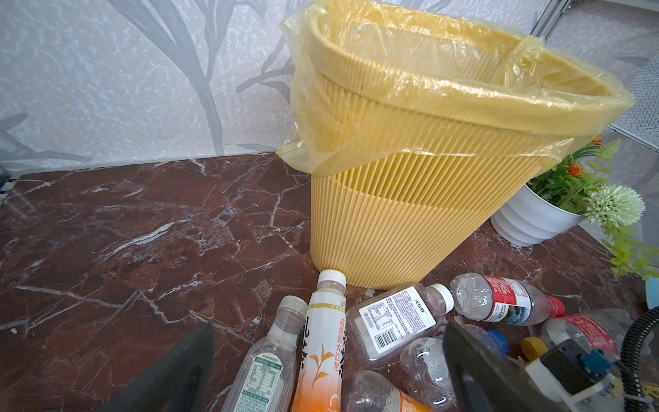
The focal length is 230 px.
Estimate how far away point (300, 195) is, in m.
0.484
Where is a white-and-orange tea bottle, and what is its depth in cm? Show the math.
Position in the image: (323, 342)
Opposite edges: (304, 340), (345, 343)
Span in pixels = √((345 − 304)² + (343 − 340)²) = 41 px
True span ≈ 4.8 cm
Depth = focal length × true span ÷ span in pixels = 230 × 4.8 ÷ 41 = 26.9 cm
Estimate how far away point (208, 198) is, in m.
0.444
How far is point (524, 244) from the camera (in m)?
0.463
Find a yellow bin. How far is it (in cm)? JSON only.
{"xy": [427, 160], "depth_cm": 17.7}
